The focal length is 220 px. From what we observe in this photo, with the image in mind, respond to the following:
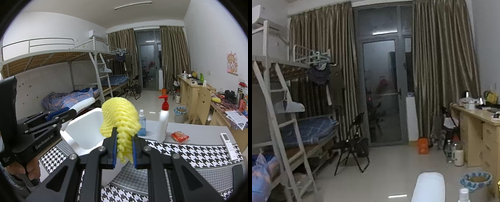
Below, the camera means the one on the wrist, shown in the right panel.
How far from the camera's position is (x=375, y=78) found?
3.880 m

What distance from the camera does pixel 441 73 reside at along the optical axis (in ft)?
11.676

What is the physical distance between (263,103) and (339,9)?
1.973 m

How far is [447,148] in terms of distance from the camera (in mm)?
2899

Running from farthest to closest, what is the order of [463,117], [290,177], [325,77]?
[325,77] > [463,117] > [290,177]

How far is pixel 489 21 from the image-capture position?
2810mm

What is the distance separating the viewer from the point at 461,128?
276.4 cm

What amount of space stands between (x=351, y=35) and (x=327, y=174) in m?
2.288

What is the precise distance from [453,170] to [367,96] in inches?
79.63

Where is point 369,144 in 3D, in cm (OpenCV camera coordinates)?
(-11.6, 77.6, 393.2)

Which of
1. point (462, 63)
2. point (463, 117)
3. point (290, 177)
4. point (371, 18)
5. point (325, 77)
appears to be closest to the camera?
point (290, 177)

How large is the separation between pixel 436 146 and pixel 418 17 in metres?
2.202

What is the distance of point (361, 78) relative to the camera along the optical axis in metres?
3.860

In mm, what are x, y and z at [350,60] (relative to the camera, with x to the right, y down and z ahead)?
(-448, -704, 3733)

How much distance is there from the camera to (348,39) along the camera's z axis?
12.270ft

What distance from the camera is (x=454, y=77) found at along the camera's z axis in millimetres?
3529

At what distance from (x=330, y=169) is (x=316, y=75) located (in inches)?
51.04

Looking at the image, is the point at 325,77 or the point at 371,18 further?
the point at 371,18

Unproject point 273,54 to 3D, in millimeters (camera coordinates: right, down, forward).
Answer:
(-1735, -882, 3431)

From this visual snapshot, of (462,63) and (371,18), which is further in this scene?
(371,18)

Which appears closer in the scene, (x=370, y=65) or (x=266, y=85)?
(x=266, y=85)

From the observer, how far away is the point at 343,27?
3.714 metres

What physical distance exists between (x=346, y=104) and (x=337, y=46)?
3.360 ft
